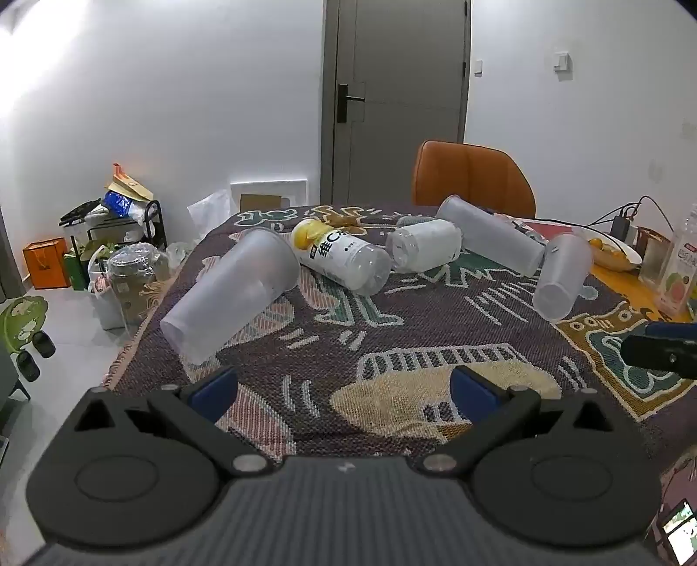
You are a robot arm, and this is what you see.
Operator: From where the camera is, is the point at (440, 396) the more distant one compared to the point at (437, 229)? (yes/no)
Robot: no
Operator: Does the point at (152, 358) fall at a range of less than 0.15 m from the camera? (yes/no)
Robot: no
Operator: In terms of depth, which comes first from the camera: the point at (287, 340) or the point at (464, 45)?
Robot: Pretty sure it's the point at (287, 340).
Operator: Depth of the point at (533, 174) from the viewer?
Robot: The camera is 1.217 m from the point at (533, 174).
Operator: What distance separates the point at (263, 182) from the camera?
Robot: That's 1.730 m.
